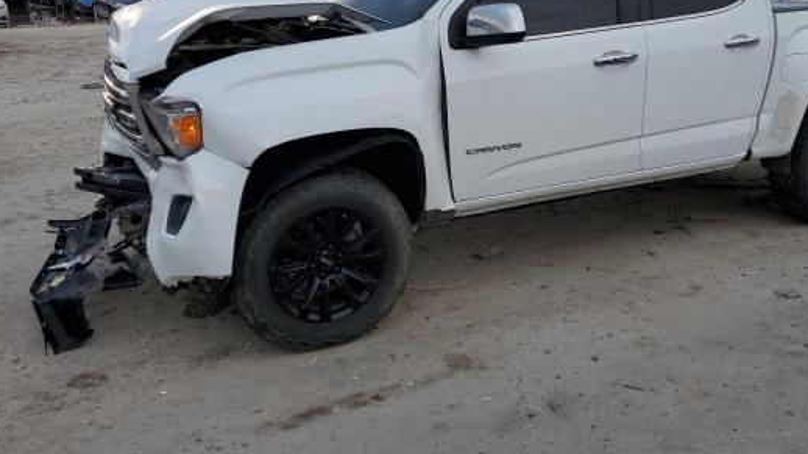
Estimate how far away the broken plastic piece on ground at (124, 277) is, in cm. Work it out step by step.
Edge pixels: (102, 279), (141, 280)
Actual size ≈ 19.0 cm
Apparent size = sqrt((141 - 102)^2 + (280 - 279)^2) = 39 px
Focal length ≈ 810 px
Distance from the camera = focal length * actual size / apparent size = 810 * 19.0 / 39 = 394.6 cm
